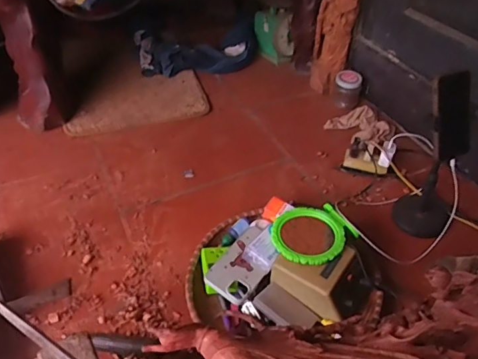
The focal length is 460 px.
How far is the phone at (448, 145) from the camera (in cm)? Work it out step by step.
Opposite edges: (469, 71), (412, 236)
Physical size across the line of sight ~ 32.8 cm
Size in pixels = sqrt((469 - 412)**2 + (236 - 71)**2) = 175 px
Distance from the camera = focal length * physical size / size in pixels = 460 * 32.8 / 175 = 86.2 cm
